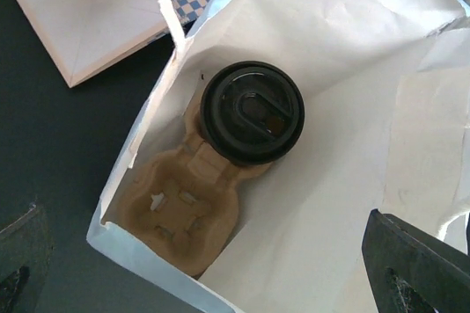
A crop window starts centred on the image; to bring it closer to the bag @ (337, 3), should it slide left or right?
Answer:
Right
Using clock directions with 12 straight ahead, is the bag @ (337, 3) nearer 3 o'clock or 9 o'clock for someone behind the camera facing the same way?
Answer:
3 o'clock
